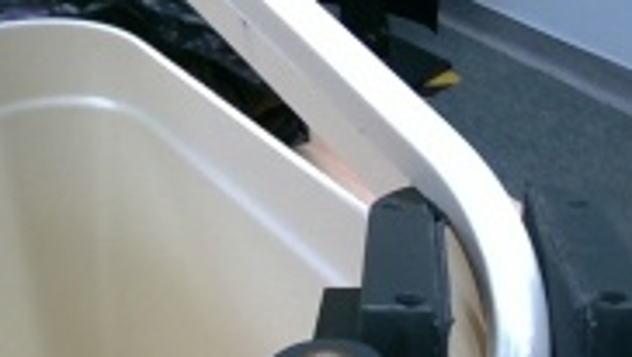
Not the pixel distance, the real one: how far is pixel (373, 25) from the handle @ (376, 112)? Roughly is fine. ~66 in
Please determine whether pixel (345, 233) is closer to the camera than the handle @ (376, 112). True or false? False
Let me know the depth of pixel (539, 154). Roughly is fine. ~60 in
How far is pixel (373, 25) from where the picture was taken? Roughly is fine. ~68 in
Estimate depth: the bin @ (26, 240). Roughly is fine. ~9 in
